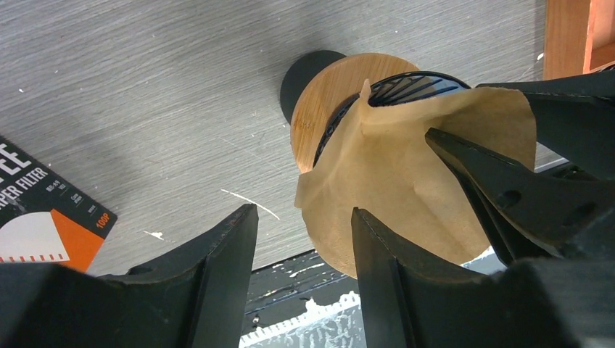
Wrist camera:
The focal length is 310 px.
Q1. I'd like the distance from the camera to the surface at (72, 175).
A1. 32.0 centimetres.

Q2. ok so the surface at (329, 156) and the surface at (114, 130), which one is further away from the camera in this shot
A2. The surface at (114, 130).

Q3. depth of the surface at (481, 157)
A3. 12.9 centimetres.

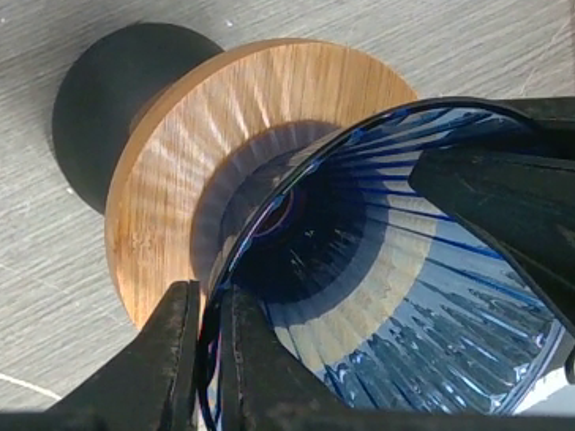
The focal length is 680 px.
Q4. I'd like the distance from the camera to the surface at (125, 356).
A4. 9.9 centimetres.

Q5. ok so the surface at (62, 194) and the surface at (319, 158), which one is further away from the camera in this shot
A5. The surface at (62, 194).

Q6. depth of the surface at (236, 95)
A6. 16.4 centimetres.

